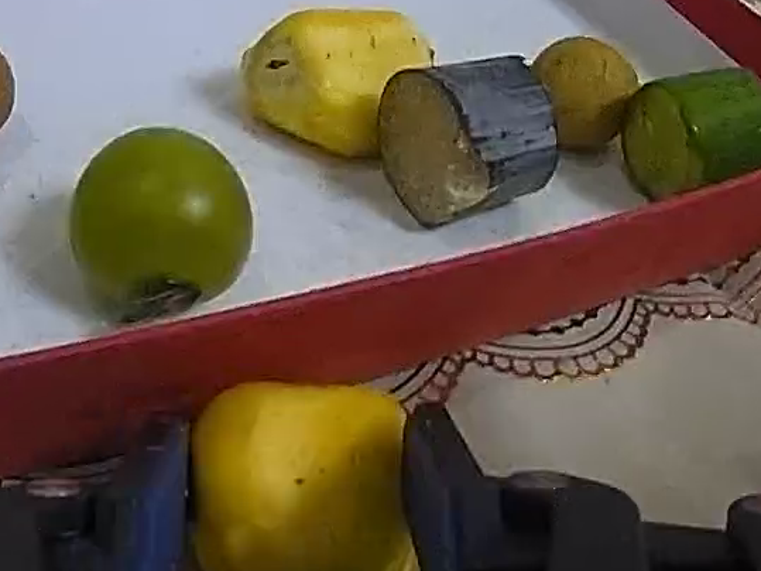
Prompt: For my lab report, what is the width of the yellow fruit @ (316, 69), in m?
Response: 0.031

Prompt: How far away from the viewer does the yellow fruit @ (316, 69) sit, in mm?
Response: 246

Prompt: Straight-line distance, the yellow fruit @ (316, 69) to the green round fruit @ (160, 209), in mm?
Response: 71

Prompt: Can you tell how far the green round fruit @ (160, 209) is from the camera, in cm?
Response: 18.9

